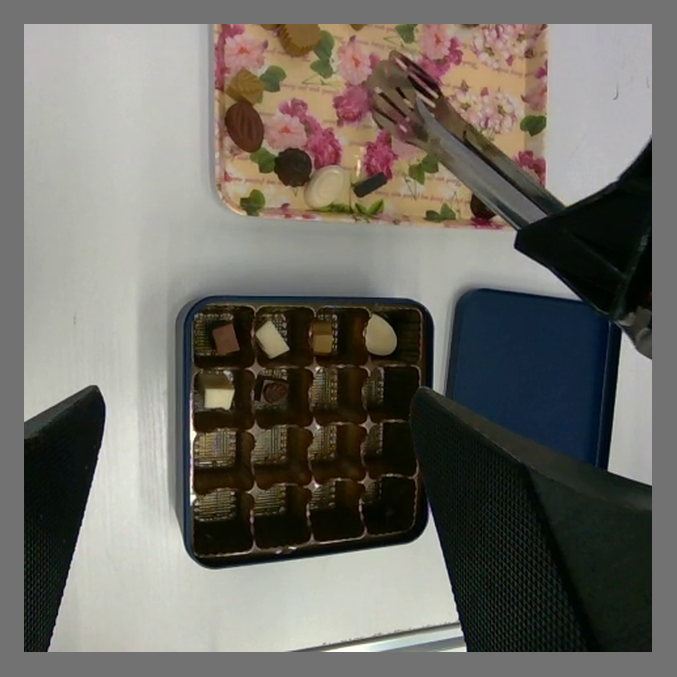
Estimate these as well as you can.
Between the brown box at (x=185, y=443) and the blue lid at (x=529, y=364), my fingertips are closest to the brown box.
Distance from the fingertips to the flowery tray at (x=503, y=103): 428 mm.
